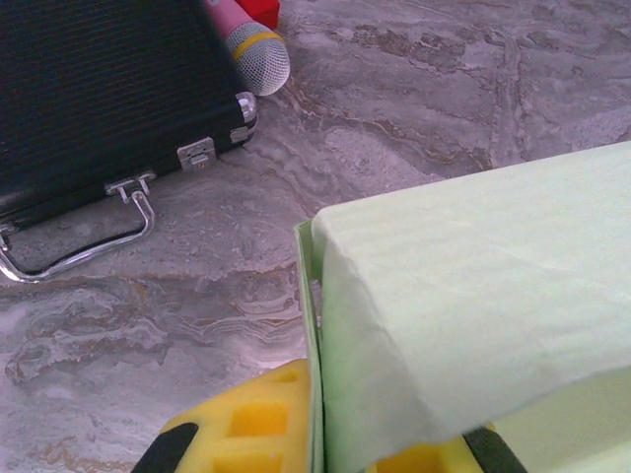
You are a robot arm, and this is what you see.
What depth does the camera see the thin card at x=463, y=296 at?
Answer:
3.0 in
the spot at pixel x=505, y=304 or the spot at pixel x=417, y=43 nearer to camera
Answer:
The spot at pixel x=505, y=304
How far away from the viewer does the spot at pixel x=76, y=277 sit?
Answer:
11.1 in
